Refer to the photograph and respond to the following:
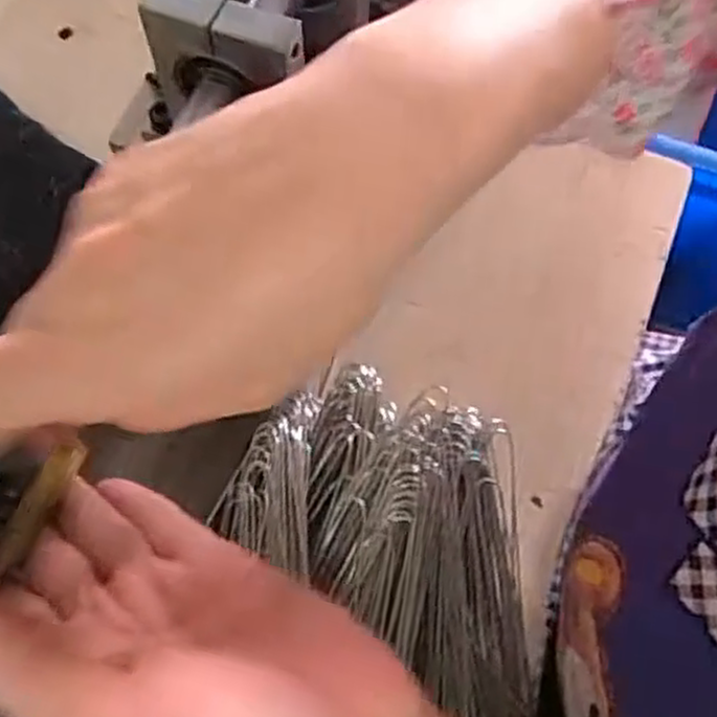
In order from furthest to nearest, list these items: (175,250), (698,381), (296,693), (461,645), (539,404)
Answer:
1. (539,404)
2. (461,645)
3. (698,381)
4. (296,693)
5. (175,250)

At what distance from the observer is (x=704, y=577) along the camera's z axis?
23.7 centimetres

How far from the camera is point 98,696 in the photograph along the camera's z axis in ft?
0.598

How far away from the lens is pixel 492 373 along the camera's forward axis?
42.1cm

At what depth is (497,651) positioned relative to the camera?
359mm

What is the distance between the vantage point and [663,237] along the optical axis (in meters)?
0.456

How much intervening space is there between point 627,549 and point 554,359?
0.551 ft

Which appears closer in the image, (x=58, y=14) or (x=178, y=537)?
(x=178, y=537)

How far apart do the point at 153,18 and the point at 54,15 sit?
281 mm

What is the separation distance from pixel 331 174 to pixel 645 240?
0.327 meters

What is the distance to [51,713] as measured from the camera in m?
0.178

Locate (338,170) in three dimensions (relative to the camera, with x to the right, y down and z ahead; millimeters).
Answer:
(-5, -42, 177)

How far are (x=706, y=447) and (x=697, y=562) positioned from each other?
35mm

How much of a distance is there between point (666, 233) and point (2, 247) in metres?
0.380

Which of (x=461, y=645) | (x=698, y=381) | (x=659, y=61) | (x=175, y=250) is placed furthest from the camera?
(x=461, y=645)

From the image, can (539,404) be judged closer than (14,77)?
Yes

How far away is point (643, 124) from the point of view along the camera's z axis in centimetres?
24.7

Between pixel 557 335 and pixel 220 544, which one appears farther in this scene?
pixel 557 335

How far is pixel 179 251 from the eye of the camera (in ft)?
0.574

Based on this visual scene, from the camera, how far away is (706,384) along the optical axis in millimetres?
258

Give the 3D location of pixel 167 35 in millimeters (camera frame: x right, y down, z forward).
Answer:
(-71, -120, 288)

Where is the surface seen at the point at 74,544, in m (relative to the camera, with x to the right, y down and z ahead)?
(-0.091, 0.060, 0.248)

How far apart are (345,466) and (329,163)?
20.4 centimetres
